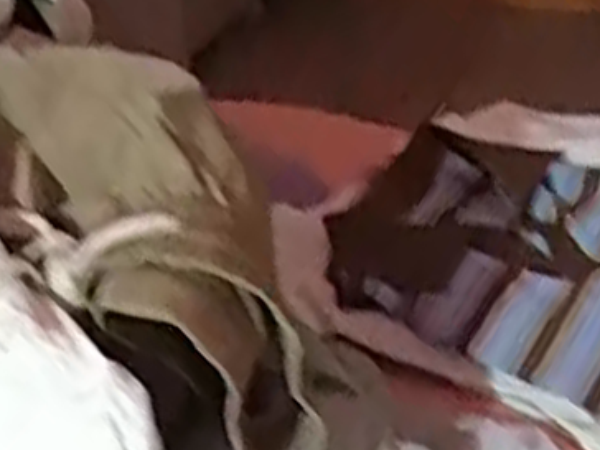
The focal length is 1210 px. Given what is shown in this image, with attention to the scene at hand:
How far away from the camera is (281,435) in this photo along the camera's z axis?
2.309ft

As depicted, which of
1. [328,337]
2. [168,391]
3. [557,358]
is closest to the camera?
[168,391]

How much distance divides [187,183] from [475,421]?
0.946ft

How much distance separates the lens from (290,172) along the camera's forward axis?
1.058 meters

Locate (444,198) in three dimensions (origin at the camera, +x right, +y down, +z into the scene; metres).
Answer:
(0.108, -0.020, 0.906)

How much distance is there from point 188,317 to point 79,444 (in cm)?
9.0

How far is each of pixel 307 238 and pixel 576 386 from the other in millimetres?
234

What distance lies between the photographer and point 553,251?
874 mm

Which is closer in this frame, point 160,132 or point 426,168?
point 160,132

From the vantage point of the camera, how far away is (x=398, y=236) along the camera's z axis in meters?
0.864

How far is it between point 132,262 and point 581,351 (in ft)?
1.051

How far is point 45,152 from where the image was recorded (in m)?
0.769

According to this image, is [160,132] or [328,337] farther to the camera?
[328,337]

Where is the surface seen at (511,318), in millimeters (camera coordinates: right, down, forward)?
(146, 65, 826)

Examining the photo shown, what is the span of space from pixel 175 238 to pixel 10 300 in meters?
0.092

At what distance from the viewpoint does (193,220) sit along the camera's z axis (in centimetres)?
66.1

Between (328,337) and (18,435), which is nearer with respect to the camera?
(18,435)

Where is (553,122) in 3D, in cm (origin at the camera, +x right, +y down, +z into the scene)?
(21.1, -8.6, 100.3)

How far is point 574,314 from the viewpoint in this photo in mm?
824

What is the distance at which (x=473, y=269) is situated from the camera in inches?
33.39

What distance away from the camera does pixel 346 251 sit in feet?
2.915

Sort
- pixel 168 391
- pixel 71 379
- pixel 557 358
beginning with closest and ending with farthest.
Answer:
pixel 71 379, pixel 168 391, pixel 557 358

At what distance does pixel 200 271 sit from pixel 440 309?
251 millimetres
